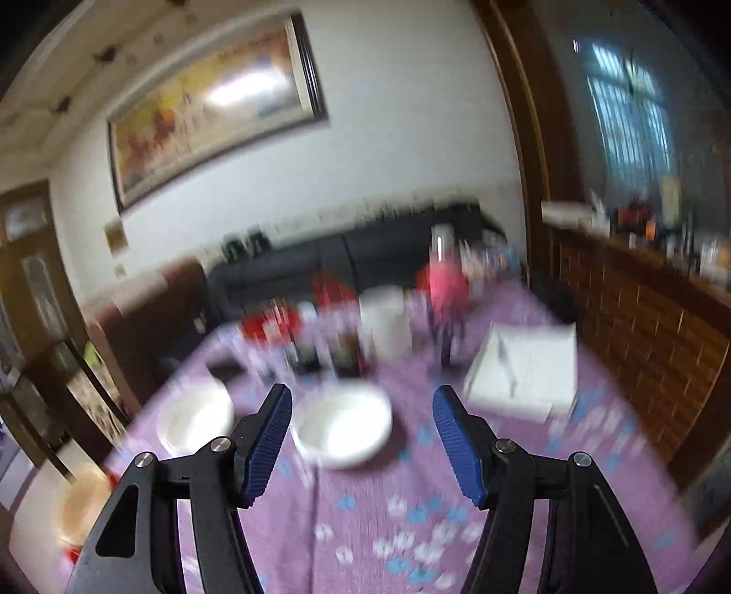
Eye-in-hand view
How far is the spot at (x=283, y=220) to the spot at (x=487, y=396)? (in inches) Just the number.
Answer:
64.4
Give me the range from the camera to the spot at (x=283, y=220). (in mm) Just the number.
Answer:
1673
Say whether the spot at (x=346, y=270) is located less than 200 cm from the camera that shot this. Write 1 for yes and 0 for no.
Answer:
1
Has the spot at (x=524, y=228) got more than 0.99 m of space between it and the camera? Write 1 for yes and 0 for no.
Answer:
1
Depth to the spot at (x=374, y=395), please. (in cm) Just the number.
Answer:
38.3
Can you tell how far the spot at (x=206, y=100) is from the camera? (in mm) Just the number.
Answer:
1283
